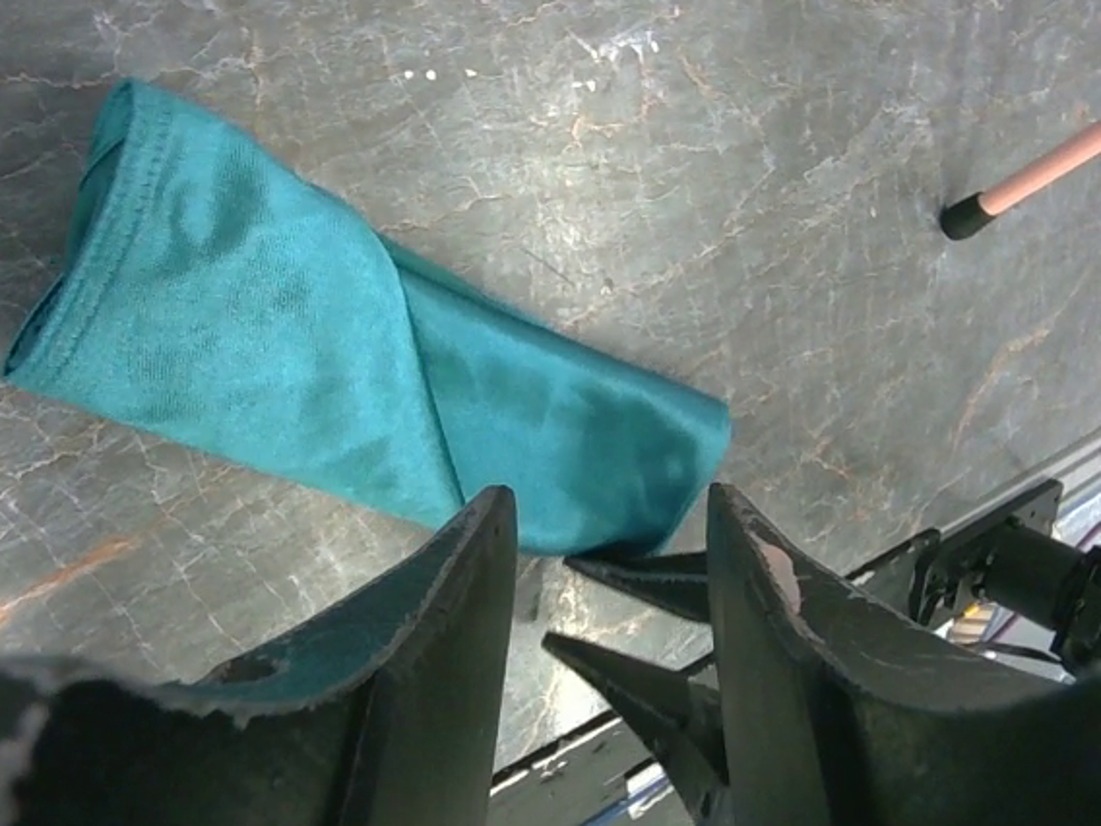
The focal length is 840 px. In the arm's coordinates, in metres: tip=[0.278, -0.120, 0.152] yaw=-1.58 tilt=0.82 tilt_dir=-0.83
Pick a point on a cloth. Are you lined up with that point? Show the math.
Cloth: at (243, 328)
Where the gripper would land, going straight down: (345, 336)
Error right in the image ≈ -0.028 m
Error up in the image ≈ 0.009 m
Image right, in the arm's axes = (cos(yaw), sin(yaw)) = (cos(-1.58), sin(-1.58)) = (-0.009, -1.000)
Image up, in the arm's axes = (-sin(yaw), cos(yaw)) = (1.000, -0.009)
Move = error right × image right + error up × image up = -0.028 × (-0.009, -1.000) + 0.009 × (1.000, -0.009) = (0.009, 0.028) m
Goal = tip + move = (0.278, -0.120) + (0.009, 0.028) = (0.287, -0.092) m
Distance to move = √(0.009² + 0.028²) = 0.029 m
Lined up (within 0.02 m)? 0.029 ≥ 0.02, so no
